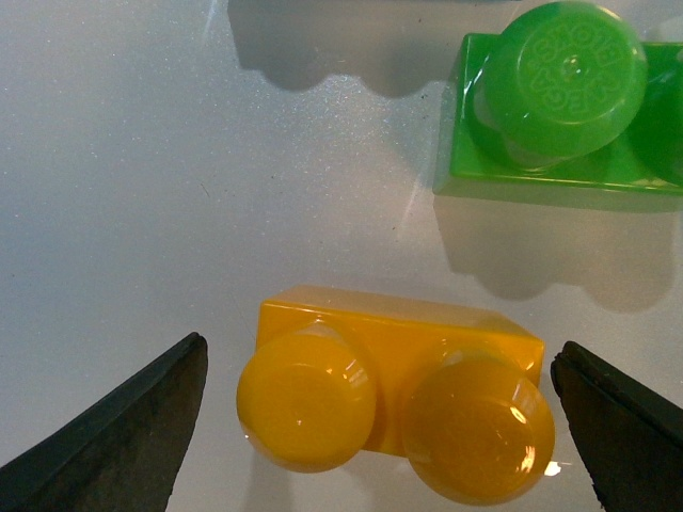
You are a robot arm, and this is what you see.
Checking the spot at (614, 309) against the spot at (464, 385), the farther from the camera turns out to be the spot at (614, 309).
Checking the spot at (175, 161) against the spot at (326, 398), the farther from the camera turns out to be the spot at (175, 161).
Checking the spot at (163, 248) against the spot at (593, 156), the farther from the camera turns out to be the spot at (163, 248).
